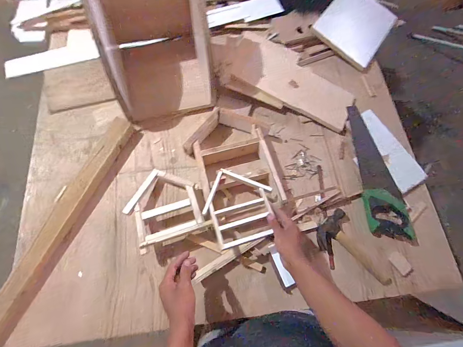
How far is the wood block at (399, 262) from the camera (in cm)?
68.6
